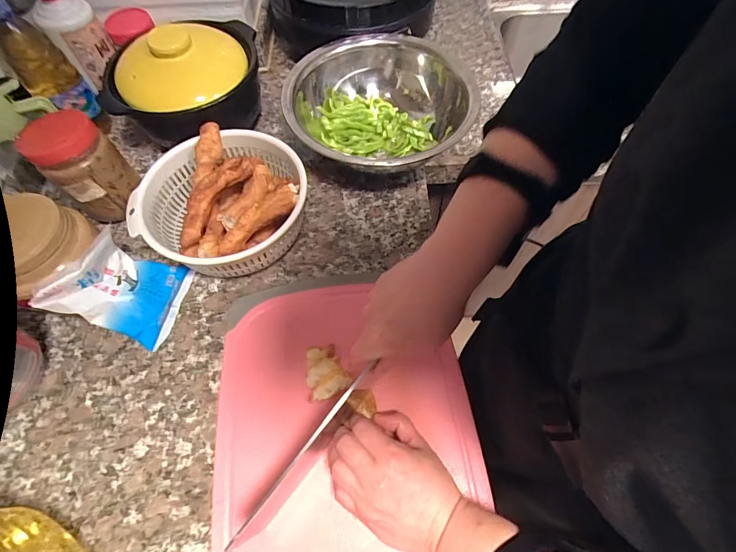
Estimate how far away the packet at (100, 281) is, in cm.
45.3
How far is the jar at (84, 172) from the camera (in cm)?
49.5
